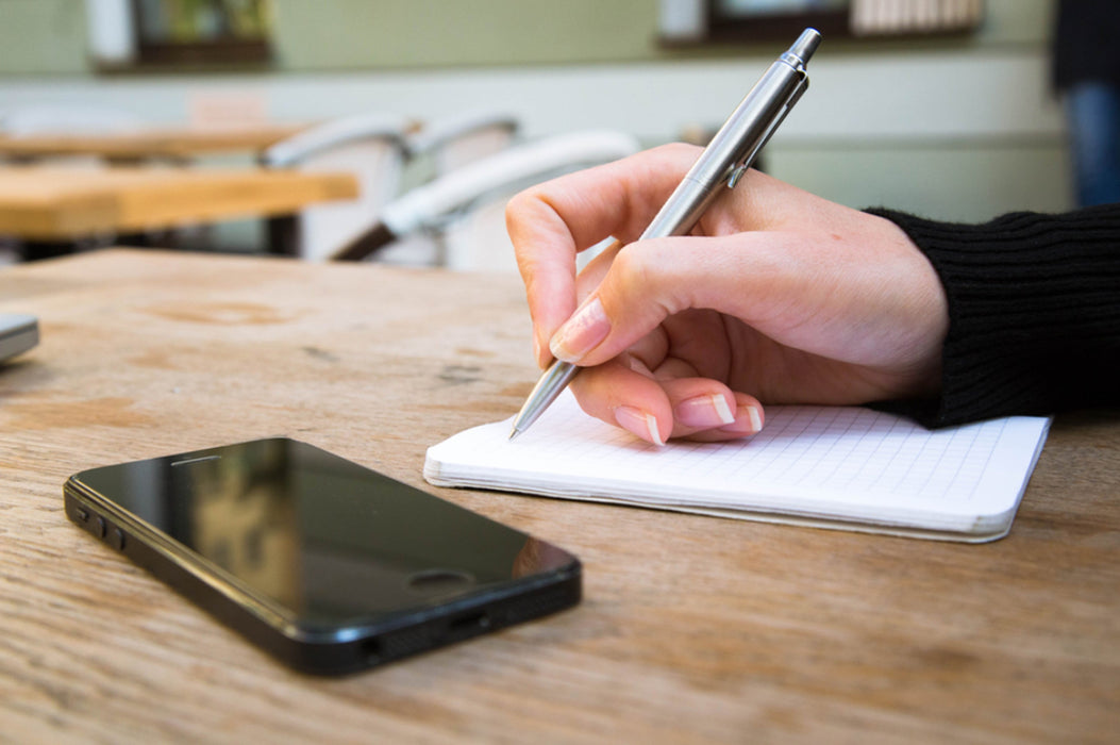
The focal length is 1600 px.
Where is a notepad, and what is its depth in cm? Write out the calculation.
Pixel: (769, 467)
Edge pixels: (429, 459), (1030, 476)
Span in the image = √((1030 - 429)² + (476 - 459)²) = 601 px
True span ≈ 13.5 cm
Distance from the camera = focal length × true span / span in the image = 1600 × 13.5 / 601 = 35.9 cm
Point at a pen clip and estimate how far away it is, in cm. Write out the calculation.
Pixel: (766, 134)
Edge pixels: (726, 187), (807, 78)
Span in the image = √((807 - 726)² + (187 - 78)²) = 136 px
True span ≈ 3.4 cm
Distance from the camera = focal length × true span / span in the image = 1600 × 3.4 / 136 = 40.0 cm
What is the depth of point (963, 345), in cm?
40.4
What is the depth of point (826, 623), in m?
0.29
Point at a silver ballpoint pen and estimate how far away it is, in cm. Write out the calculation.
Pixel: (704, 183)
Edge pixels: (510, 439), (819, 35)
Span in the image = √((819 - 510)² + (439 - 35)²) = 509 px
True span ≈ 12.5 cm
Distance from the camera = focal length × true span / span in the image = 1600 × 12.5 / 509 = 39.3 cm
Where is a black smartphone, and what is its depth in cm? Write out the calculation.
Pixel: (318, 550)
Edge pixels: (63, 492), (573, 603)
Span in the image = √((573 - 63)² + (603 - 492)²) = 522 px
True span ≈ 9.9 cm
Distance from the camera = focal length × true span / span in the image = 1600 × 9.9 / 522 = 30.3 cm
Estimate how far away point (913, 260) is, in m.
0.40
